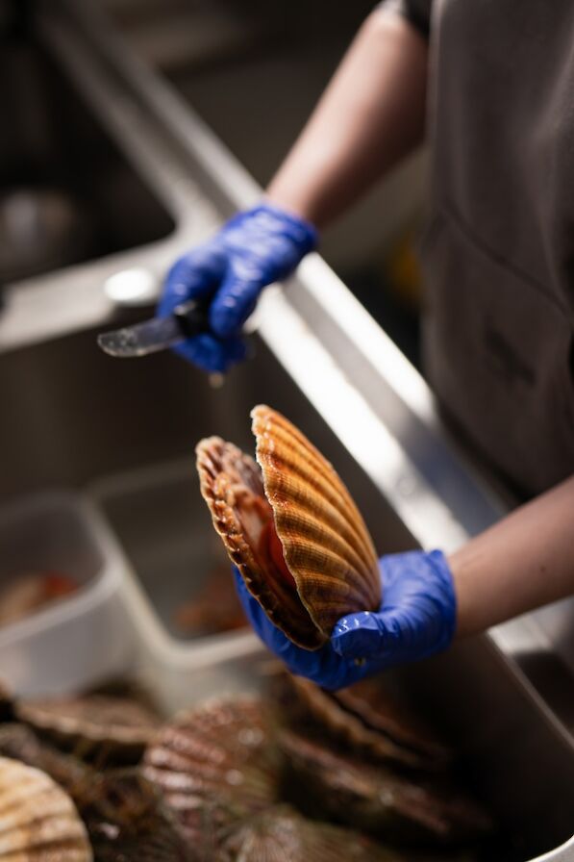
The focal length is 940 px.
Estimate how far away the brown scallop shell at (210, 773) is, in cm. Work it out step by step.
Edges: (217, 700), (217, 849)
True span ≈ 12.5 cm
Span in the image = 849 - 700 = 149 px
Depth = focal length × true span / span in the image = 940 × 12.5 / 149 = 78.9 cm
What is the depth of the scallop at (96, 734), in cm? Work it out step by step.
Edges: (14, 711), (158, 730)
True span ≈ 12.2 cm
Span in the image = √((158 - 14)² + (730 - 711)²) = 145 px
Depth = focal length × true span / span in the image = 940 × 12.2 / 145 = 79.1 cm
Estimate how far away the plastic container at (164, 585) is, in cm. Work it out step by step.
Edges: (146, 468), (213, 697)
True span ≈ 31.6 cm
Span in the image = √((213 - 146)² + (697 - 468)²) = 239 px
Depth = focal length × true span / span in the image = 940 × 31.6 / 239 = 124.3 cm
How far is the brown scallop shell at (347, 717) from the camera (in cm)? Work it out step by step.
Edges: (268, 687), (450, 757)
True span ≈ 16.4 cm
Span in the image = √((450 - 268)² + (757 - 687)²) = 195 px
Depth = focal length × true span / span in the image = 940 × 16.4 / 195 = 79.1 cm
